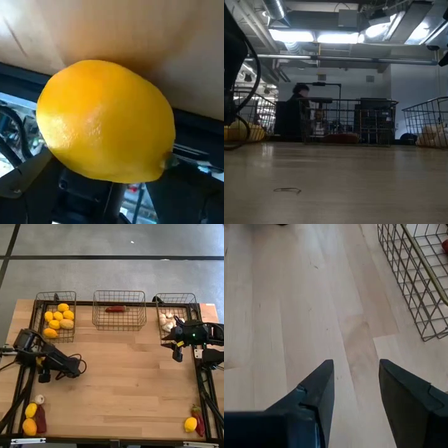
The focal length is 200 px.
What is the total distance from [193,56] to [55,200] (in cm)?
8.1

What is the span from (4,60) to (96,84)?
0.089 metres

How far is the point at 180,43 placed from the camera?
0.068 metres

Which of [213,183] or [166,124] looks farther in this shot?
[166,124]

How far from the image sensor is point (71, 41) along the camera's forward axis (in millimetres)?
84

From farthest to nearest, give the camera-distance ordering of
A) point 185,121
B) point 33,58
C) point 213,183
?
point 185,121, point 33,58, point 213,183

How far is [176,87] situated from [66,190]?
0.084 metres

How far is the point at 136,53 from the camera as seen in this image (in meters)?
0.081

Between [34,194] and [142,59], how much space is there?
2.54 inches

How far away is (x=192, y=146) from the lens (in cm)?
13.4

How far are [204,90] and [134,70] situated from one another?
0.106 ft

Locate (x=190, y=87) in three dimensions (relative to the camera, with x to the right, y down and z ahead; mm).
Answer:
(35, -11, 97)

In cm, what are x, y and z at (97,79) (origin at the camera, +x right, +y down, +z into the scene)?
(-0.6, -1.3, 8.0)

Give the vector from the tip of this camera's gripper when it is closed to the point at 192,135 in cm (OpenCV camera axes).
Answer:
(5.5, -0.5, 2.5)

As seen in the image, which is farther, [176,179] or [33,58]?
[33,58]

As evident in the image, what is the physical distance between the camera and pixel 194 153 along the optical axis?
0.138 metres

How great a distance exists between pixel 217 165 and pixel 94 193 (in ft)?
0.251

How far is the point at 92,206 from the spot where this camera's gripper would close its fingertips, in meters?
0.038

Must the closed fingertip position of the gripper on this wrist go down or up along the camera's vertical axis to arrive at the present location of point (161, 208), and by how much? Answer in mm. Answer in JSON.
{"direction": "down", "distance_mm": 19}

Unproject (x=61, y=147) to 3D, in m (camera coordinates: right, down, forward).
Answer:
(-0.021, 0.015, 0.081)

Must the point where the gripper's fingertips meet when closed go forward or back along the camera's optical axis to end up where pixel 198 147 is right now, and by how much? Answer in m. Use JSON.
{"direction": "forward", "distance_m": 0.023}

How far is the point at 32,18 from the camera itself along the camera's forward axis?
2.93 inches

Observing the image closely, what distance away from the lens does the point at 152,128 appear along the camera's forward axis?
8.1cm

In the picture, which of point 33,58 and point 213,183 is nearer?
point 213,183

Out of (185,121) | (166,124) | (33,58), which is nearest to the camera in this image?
(166,124)

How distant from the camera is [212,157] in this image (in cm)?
13.2

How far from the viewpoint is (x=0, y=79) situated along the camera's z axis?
0.141 metres
